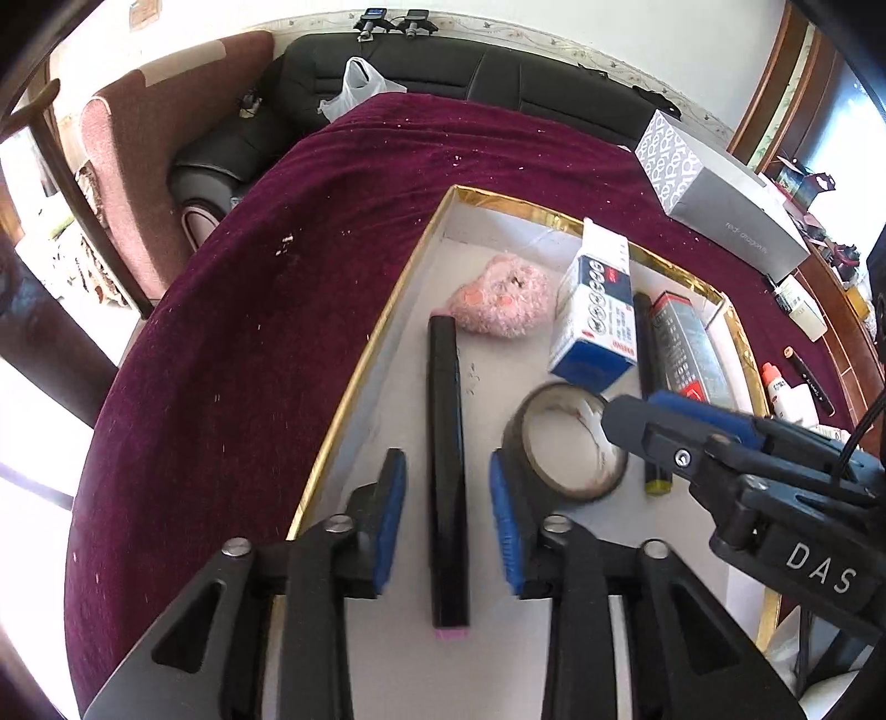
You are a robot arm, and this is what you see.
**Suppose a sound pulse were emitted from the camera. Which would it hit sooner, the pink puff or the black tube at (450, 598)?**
the black tube

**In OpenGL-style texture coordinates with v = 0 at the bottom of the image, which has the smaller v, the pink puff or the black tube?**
the black tube

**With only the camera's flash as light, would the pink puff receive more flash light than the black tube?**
no

